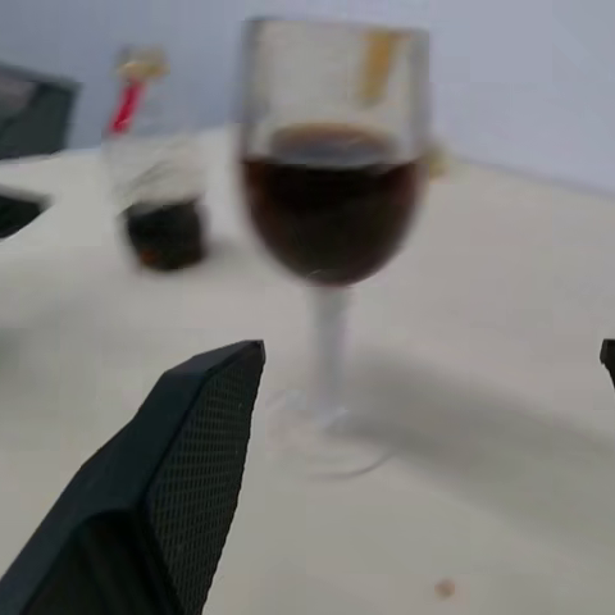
Operator: Does the dark drink measure more than 7.6 cm in width?
Robot: No
Operator: what's the camera-frame offset from the dark drink at 164,233 to the bottle at 150,150 (left/right, up/down, forward/back)? I need it in cm. Round it. Positive means right and up and forward.
Robot: 0, 5, -2
